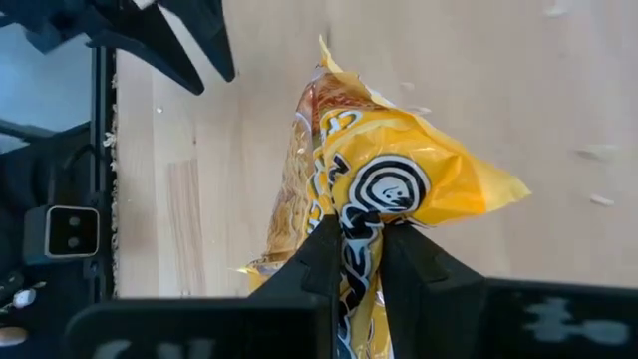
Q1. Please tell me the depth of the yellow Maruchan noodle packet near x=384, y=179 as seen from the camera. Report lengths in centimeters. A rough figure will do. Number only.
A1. 9

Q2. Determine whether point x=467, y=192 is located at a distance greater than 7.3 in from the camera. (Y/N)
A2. N

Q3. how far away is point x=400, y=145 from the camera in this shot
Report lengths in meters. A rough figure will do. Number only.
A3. 0.09

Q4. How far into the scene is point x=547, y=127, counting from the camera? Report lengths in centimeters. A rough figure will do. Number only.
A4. 22

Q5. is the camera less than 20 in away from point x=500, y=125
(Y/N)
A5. Y

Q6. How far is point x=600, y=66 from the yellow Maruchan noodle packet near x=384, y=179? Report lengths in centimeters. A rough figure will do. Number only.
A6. 24

